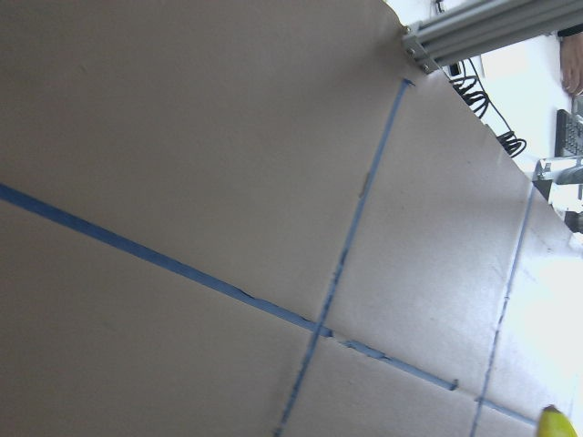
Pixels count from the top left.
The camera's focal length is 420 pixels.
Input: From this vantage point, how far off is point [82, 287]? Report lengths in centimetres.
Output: approximately 31.9 centimetres
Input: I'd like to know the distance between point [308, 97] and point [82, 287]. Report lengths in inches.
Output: approximately 11.3 inches
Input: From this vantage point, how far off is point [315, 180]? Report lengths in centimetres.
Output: approximately 46.2 centimetres
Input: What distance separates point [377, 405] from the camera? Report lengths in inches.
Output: approximately 20.6 inches
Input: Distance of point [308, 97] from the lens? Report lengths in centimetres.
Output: approximately 45.6 centimetres
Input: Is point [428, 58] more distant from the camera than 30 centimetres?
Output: yes
